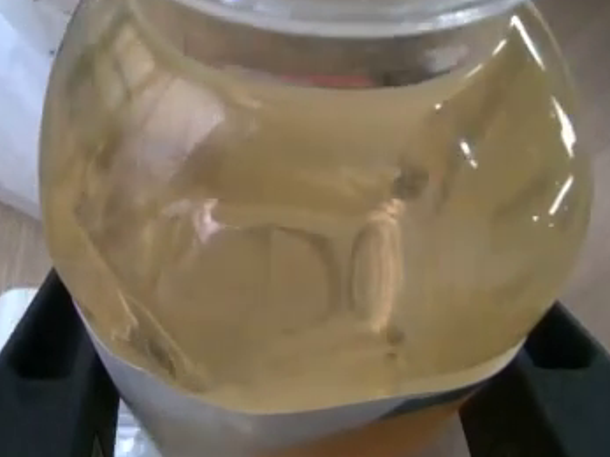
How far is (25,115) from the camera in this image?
263 mm

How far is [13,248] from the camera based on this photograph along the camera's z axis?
0.931 feet

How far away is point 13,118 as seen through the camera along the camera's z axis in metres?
0.263

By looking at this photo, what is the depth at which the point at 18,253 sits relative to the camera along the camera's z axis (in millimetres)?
283

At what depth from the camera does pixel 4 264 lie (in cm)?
27.3
